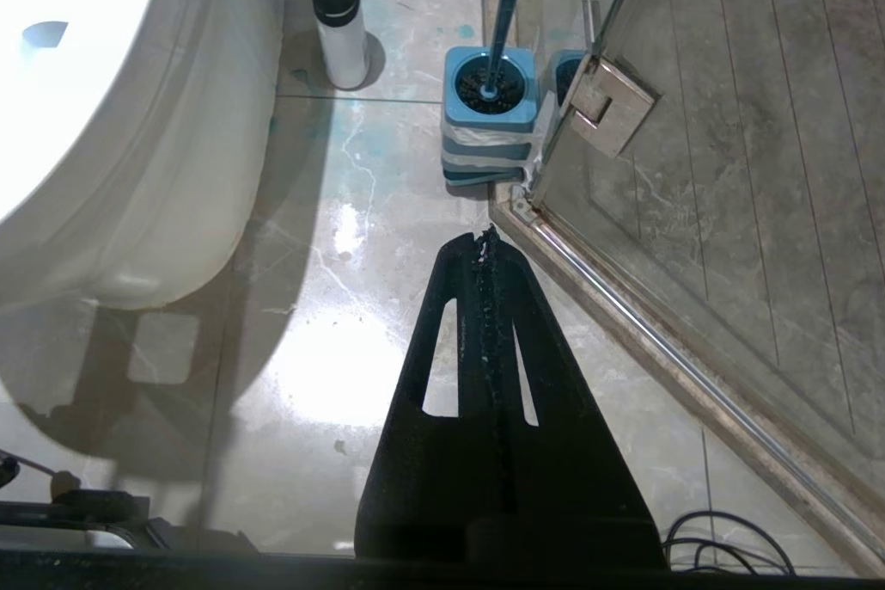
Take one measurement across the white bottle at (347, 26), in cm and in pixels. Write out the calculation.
Actual span ≈ 5.6 cm
Opposite edges: (318, 31), (364, 24)
Apparent span = √((364 - 318)² + (31 - 24)²) = 47 px
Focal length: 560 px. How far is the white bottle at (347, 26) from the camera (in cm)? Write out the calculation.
Depth = focal length · actual span / apparent span = 560 · 5.6 / 47 = 66.7 cm
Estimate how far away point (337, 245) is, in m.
0.71
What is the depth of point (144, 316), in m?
0.68
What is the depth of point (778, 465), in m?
0.58
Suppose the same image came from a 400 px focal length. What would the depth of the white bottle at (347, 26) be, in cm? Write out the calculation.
Depth = focal length · actual span / apparent span = 400 · 5.6 / 47 = 47.7 cm
